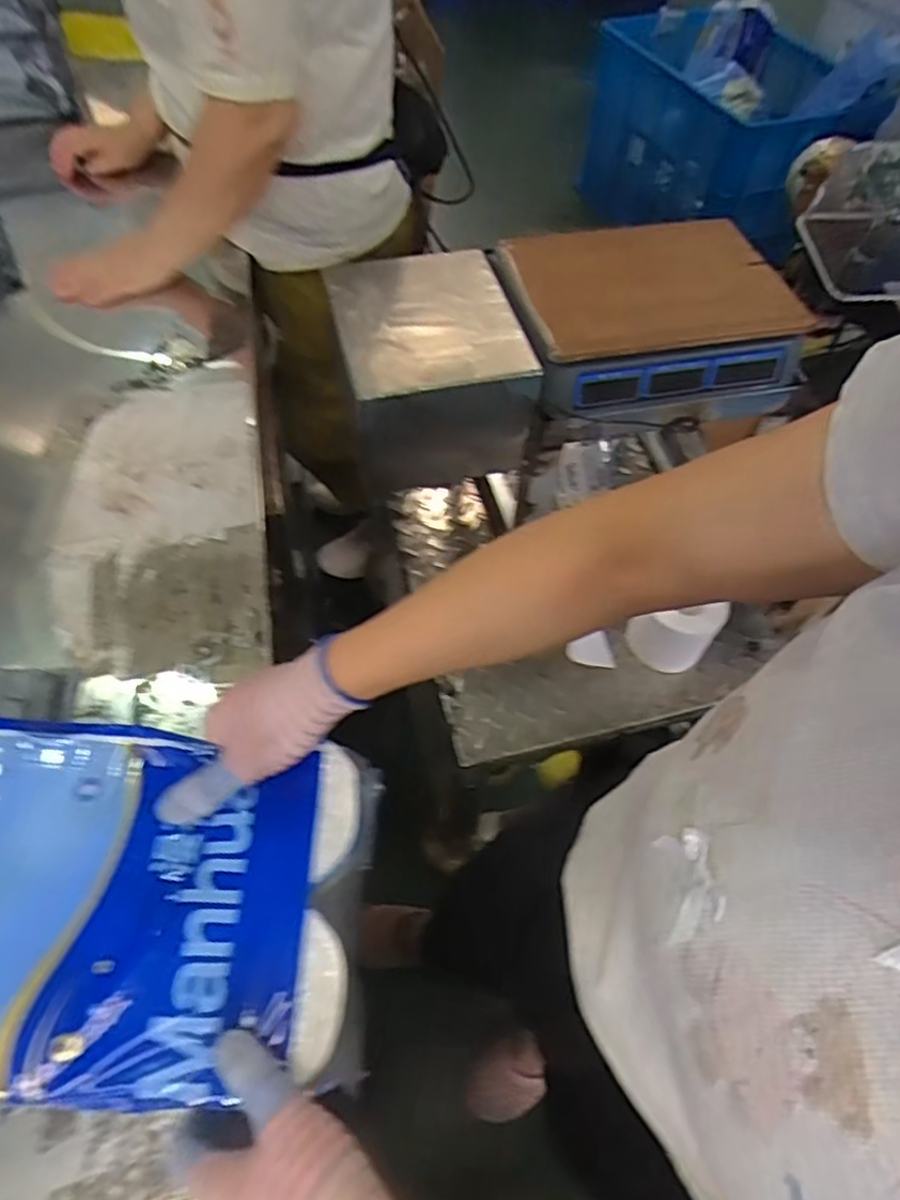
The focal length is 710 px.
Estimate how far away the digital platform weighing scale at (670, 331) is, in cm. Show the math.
Endpoints: (527, 340), (812, 316)
Physical size ≈ 34.7 cm
Size in the image = √((812 - 527)² + (340 - 316)²) = 286 px
Depth = focal length · physical size / size in the image = 710 · 34.7 / 286 = 86.1 cm
